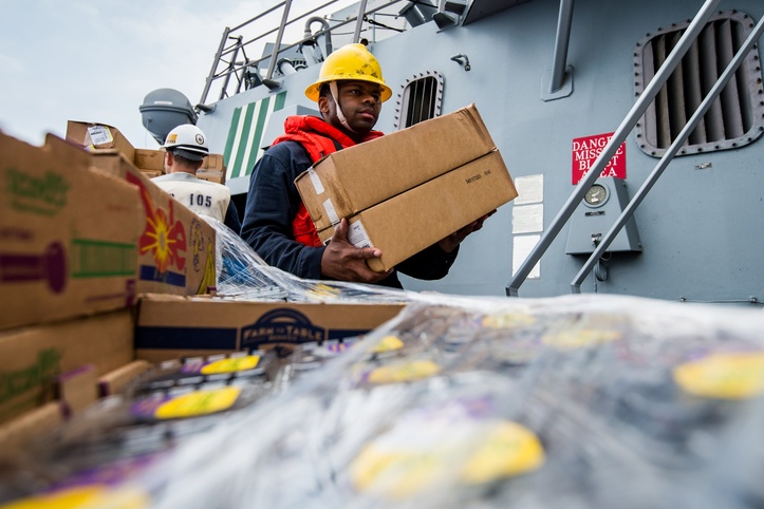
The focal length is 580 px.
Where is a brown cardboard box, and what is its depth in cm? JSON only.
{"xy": [245, 324], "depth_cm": 104.3}
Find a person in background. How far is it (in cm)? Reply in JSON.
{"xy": [304, 148], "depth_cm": 190.0}
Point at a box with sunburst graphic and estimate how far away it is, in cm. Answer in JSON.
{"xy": [166, 236], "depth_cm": 111.2}
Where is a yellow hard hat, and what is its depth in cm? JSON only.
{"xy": [350, 70], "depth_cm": 201.3}
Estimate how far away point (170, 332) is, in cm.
99.9
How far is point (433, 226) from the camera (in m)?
1.603
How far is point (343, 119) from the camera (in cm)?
201.9
